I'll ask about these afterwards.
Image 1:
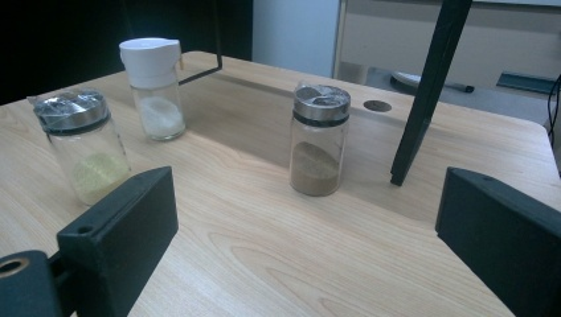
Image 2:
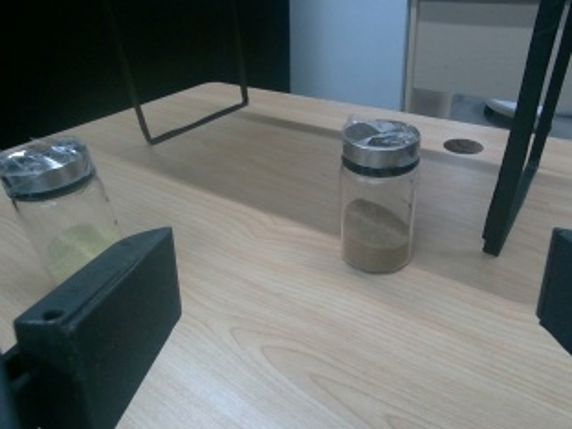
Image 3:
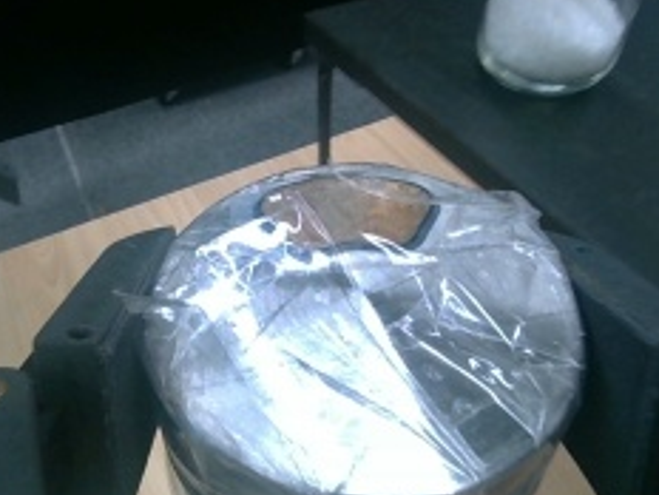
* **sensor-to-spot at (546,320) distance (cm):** 8.3
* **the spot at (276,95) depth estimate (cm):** 178.4
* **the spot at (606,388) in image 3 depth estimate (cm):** 8.3
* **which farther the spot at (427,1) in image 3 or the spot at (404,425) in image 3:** spot at (427,1) in image 3
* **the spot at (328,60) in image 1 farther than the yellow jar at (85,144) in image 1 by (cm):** 145.5
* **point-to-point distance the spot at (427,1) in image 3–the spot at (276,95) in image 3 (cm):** 142.4
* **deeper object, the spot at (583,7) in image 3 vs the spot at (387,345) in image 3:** spot at (583,7) in image 3
